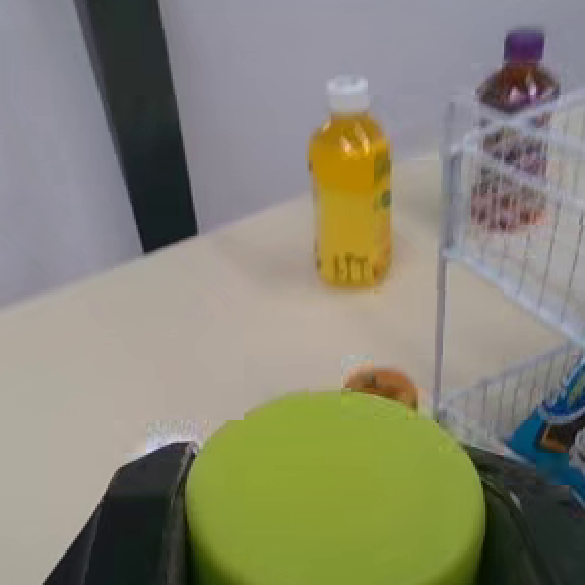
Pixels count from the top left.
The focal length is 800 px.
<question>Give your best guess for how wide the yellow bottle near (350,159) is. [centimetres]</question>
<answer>About 5.6 centimetres.</answer>
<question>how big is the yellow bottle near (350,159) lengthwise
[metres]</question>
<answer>About 0.150 metres.</answer>
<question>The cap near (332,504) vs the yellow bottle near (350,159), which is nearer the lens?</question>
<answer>The cap.</answer>
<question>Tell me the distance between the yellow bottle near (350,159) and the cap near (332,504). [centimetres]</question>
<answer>About 51.6 centimetres.</answer>
